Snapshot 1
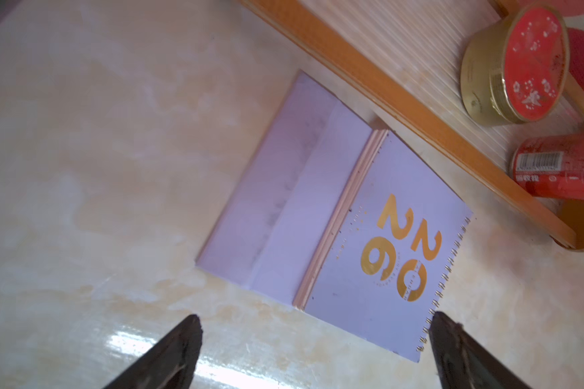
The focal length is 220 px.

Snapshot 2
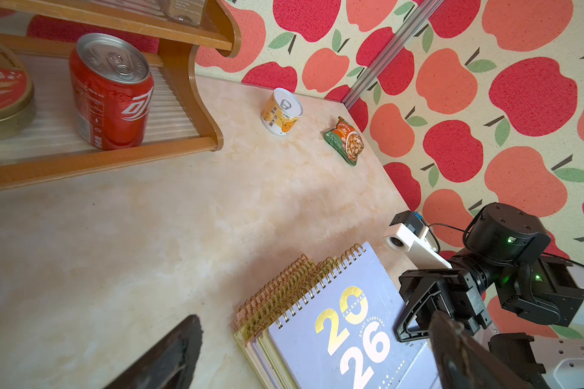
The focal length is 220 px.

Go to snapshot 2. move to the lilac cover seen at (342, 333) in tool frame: 3.4 cm to the right; 14.6 cm down; 9.3 cm forward
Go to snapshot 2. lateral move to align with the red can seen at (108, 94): 19.3 cm to the left
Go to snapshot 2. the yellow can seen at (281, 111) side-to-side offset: 6.2 cm to the left
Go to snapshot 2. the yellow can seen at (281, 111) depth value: 46.5 cm
